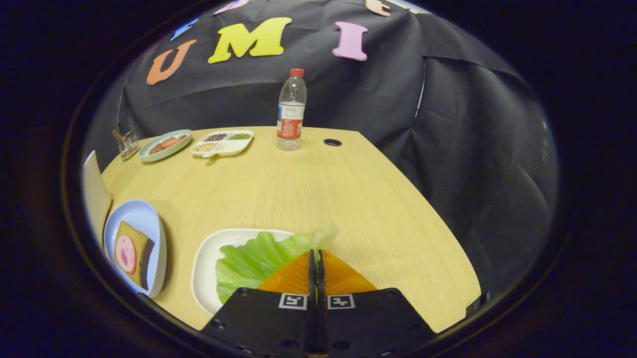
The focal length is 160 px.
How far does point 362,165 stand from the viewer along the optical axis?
1.306ft

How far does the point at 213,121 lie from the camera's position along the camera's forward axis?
0.56m

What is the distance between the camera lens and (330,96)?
640 millimetres

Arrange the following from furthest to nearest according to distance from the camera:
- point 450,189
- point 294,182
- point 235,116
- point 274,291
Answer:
point 235,116, point 450,189, point 294,182, point 274,291

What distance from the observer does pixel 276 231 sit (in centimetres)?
17.5

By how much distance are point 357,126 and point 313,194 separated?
0.63 m

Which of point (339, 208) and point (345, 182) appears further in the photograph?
point (345, 182)

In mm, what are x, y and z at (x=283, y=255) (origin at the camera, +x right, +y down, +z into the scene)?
(-43, 92, 155)

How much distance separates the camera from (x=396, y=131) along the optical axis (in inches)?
29.33

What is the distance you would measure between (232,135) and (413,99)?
0.83 meters

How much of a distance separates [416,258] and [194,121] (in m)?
0.94

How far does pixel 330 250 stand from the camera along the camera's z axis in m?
0.18

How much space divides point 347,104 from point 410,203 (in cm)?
62.1

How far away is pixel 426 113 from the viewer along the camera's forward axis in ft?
1.94

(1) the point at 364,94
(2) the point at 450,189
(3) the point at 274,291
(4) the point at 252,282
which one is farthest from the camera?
(1) the point at 364,94

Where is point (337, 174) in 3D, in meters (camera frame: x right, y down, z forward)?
(0.031, -0.018, 0.341)

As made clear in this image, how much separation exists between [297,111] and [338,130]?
0.35 meters

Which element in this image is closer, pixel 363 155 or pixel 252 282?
pixel 252 282

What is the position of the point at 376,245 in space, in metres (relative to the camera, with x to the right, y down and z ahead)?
(0.072, 0.098, 0.192)

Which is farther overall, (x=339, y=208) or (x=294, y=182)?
(x=294, y=182)

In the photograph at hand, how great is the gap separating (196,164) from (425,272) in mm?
497

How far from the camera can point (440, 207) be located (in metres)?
0.59

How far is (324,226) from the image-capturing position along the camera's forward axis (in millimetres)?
212
